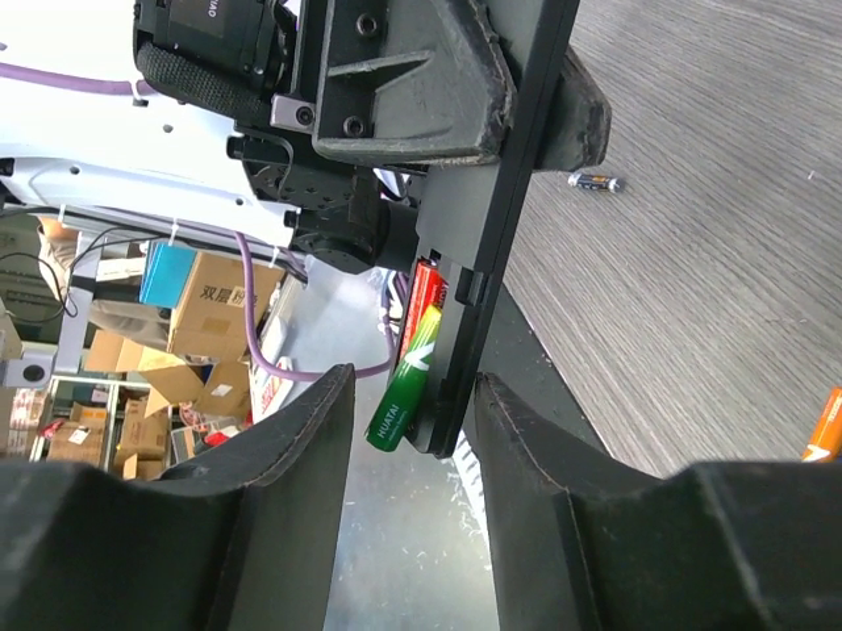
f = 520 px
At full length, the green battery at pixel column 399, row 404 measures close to 0.040 m.
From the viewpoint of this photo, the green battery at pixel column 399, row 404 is 0.138 m away.
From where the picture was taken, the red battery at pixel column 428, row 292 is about 0.141 m away.
